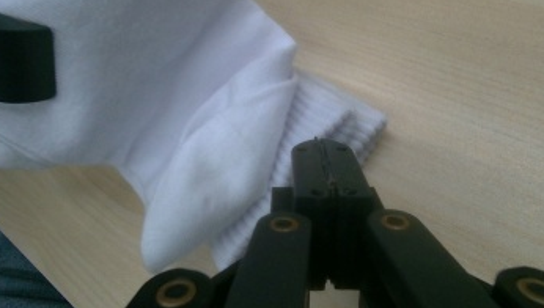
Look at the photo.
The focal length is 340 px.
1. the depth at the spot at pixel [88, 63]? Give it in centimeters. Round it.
11 cm
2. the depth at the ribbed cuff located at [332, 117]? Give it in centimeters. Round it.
10 cm
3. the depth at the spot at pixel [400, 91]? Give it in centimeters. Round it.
13 cm
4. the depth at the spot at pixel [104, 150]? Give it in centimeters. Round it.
12 cm
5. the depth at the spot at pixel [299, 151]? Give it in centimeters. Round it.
9 cm
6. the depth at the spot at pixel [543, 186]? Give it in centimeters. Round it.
10 cm
